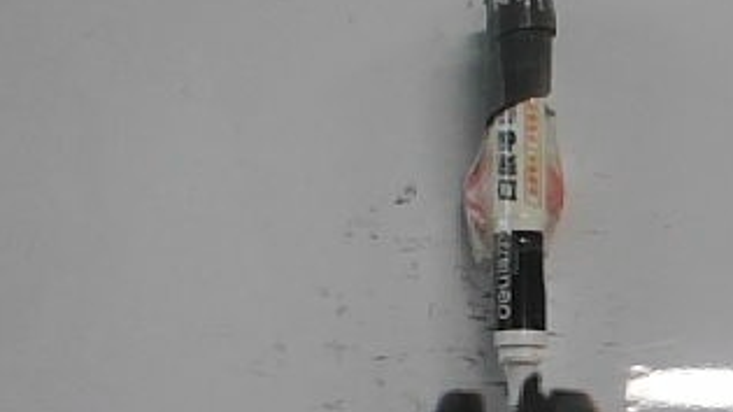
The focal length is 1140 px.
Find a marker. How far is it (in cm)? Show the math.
Pixel: (515, 185)
Opposite edges: (466, 186), (561, 186)
Size in pixels = 561 - 466 = 95 px
Real size ≈ 2.8 cm
Distance = focal length * real size / size in pixels = 1140 * 2.8 / 95 = 33.6 cm
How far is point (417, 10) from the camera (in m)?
0.361
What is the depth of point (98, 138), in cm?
35.3
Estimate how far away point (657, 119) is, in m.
0.353
